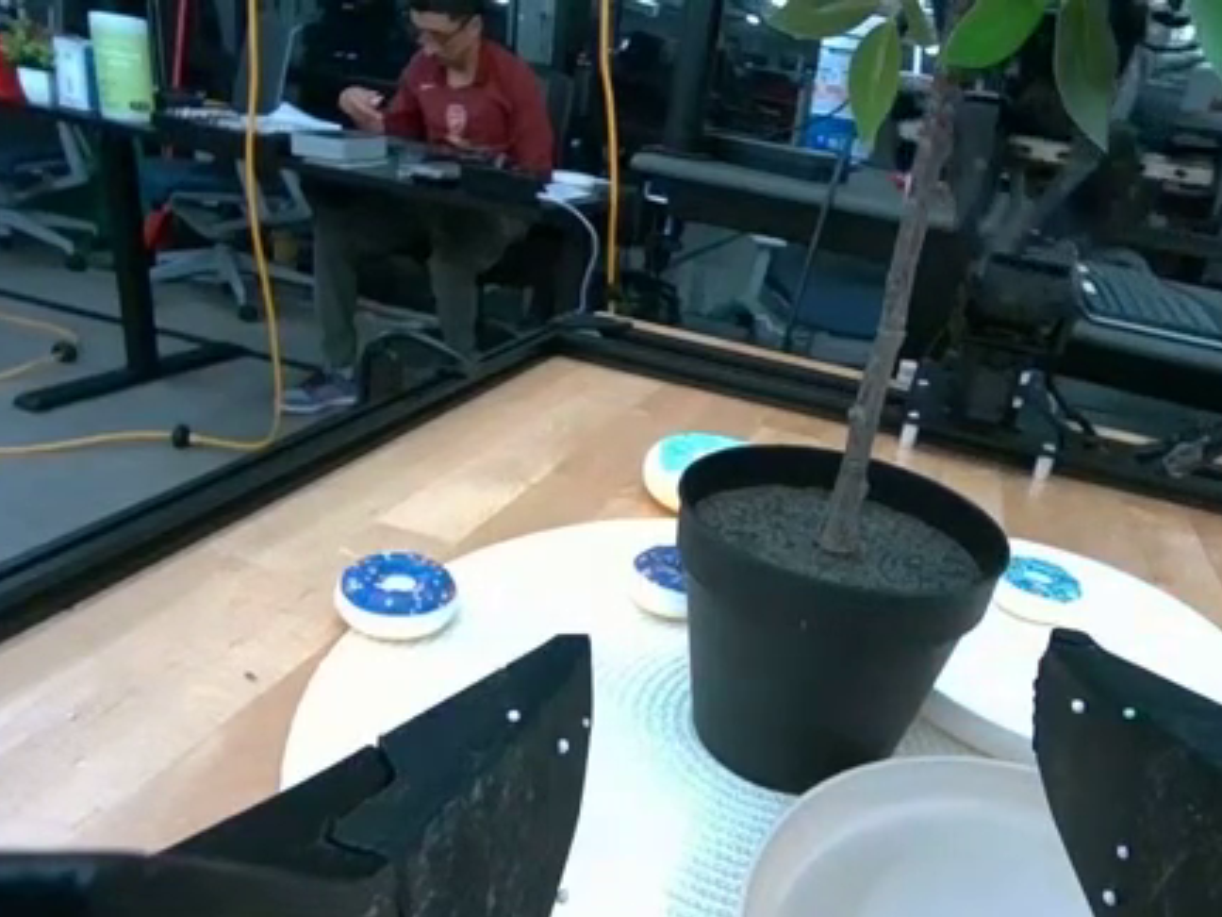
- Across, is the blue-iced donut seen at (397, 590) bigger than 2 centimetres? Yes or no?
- yes
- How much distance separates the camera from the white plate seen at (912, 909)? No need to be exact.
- 30 centimetres
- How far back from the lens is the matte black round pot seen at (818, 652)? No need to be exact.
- 30 centimetres
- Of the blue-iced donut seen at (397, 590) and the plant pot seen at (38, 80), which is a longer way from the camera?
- the plant pot
